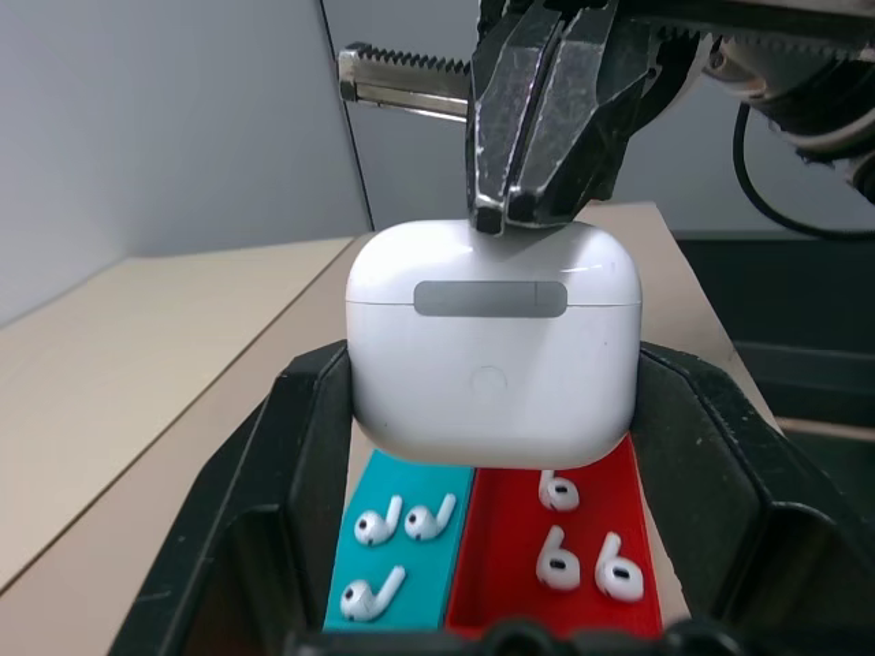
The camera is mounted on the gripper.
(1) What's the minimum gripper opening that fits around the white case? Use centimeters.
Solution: 5.0 centimeters
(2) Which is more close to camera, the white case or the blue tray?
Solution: The white case
